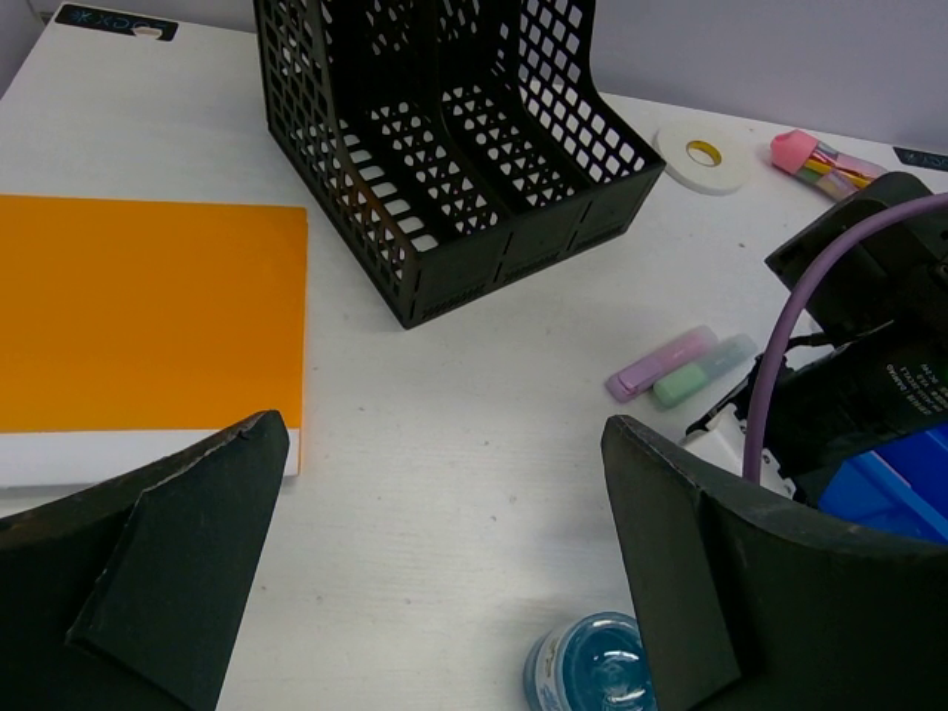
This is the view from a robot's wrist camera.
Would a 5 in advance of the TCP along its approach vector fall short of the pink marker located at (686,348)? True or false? true
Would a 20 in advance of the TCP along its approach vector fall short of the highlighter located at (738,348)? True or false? false
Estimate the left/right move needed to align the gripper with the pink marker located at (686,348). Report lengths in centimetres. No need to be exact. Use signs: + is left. -19
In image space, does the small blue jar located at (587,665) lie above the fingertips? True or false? false
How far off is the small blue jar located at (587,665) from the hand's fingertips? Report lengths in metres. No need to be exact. 0.21
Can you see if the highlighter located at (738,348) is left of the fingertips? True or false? false
